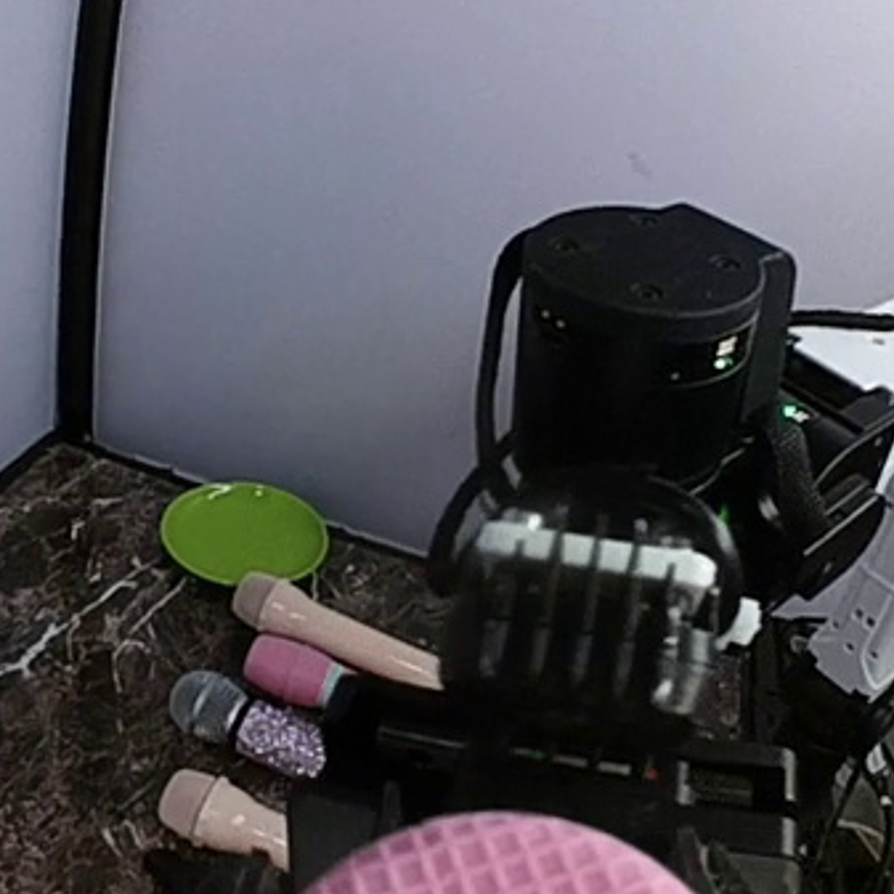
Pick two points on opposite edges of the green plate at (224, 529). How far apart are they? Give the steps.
Real span ≈ 15.0 cm
Edges: (163, 534), (327, 534)
Span in the image = 327 - 163 = 164 px
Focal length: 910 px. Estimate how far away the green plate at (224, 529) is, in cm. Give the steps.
Distance = focal length * real span / span in the image = 910 * 15.0 / 164 = 83.2 cm
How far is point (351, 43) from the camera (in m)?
0.723
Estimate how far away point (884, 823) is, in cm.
63.3
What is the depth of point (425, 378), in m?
0.842
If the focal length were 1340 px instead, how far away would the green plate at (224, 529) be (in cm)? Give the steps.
Distance = focal length * real span / span in the image = 1340 * 15.0 / 164 = 122.6 cm
